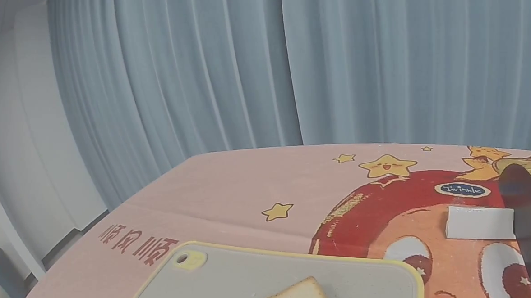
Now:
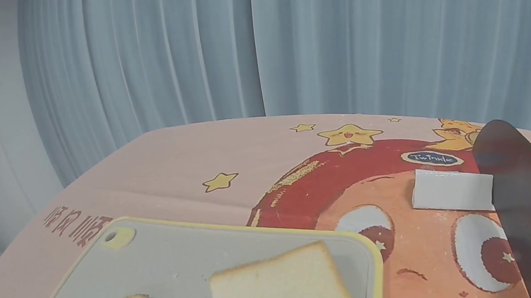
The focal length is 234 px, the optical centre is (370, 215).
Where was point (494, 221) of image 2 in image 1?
[514, 249]
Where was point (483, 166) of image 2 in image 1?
[506, 197]
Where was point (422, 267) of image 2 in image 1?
[454, 289]
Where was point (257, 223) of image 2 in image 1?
[318, 252]
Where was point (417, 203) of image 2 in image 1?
[449, 234]
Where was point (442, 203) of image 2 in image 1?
[471, 234]
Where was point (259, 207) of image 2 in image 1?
[317, 236]
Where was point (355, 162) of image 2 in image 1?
[395, 194]
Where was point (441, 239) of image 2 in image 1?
[470, 266]
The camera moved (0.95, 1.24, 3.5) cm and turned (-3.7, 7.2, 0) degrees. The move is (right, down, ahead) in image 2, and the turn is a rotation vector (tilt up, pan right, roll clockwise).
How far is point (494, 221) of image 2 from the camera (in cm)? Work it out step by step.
Match in image 1: (514, 249)
Lens distortion: too large to triangulate
Estimated depth ≈ 15.3 cm
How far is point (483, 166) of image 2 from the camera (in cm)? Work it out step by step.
Match in image 1: (506, 197)
Lens distortion: too large to triangulate
Estimated depth ≈ 17.2 cm
